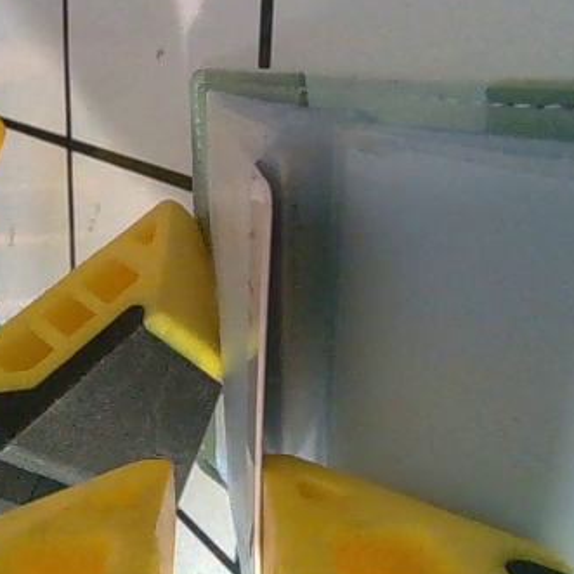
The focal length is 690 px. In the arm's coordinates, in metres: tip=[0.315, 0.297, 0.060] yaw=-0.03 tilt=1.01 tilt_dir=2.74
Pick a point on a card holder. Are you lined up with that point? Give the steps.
Card holder: at (510, 339)
Going straight down, the gripper lands at: (412, 420)
Offset right in the image ~ 0.017 m
Offset up in the image ~ 0.019 m
Image right, in the arm's axes = (cos(yaw), sin(yaw)) = (cos(-0.03), sin(-0.03)) = (1.000, -0.030)
Image up, in the arm's axes = (-sin(yaw), cos(yaw)) = (0.030, 1.000)
Move = offset right * image right + offset up * image up = 0.017 * (1.000, -0.030) + 0.019 * (0.030, 1.000) = (0.018, 0.018) m
New position = tip + move = (0.315, 0.297) + (0.018, 0.018) = (0.333, 0.315) m
Length of the move = sqrt(0.018**2 + 0.018**2) = 0.025 m
Lined up (within 0.02 m)? 0.025 >= 0.02, so no
